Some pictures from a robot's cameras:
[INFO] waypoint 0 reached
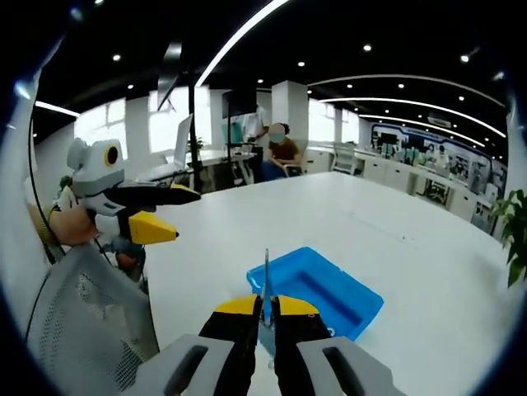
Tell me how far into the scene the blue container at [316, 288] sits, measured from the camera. About 261 millimeters.
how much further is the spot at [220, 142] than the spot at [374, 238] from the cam The spot at [220, 142] sits 3675 millimeters further back.
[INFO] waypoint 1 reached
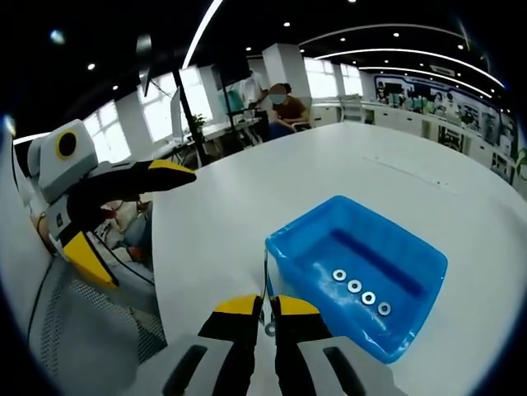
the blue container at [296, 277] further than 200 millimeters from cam Nope.
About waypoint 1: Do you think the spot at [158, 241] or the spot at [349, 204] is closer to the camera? The spot at [349, 204], by the look of it.
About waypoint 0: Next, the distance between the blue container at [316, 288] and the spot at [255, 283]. approx 111 millimeters
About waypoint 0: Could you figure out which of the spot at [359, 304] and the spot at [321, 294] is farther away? The spot at [321, 294] is farther.
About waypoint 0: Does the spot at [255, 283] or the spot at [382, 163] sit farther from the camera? The spot at [382, 163], by depth.
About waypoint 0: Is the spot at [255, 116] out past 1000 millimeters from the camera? Yep.
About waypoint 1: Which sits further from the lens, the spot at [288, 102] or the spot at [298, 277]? The more distant is the spot at [288, 102].
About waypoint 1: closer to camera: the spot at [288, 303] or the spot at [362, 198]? The spot at [288, 303] is closer to the camera.
